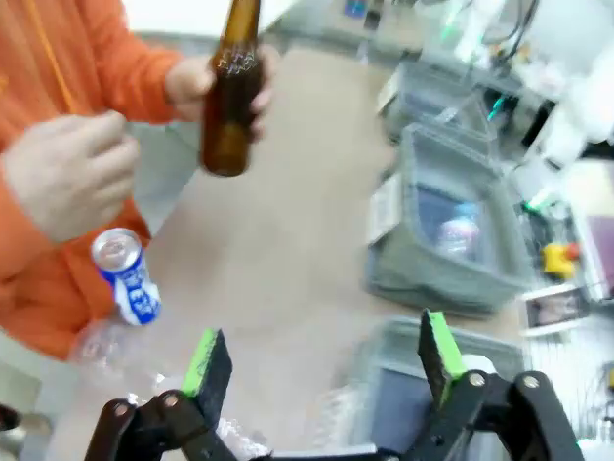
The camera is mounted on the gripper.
Q1. Let me know the depth of pixel (476,178).
A1. Approx. 0.622 metres

Q2. For this image, is pixel (429,259) less than 0.2 metres away from the camera?
A2. No

Q3. What's the depth to pixel (52,156)?
A3. Approx. 0.189 metres

Q4. For this image, determine the depth of pixel (316,200).
A4. Approx. 0.578 metres

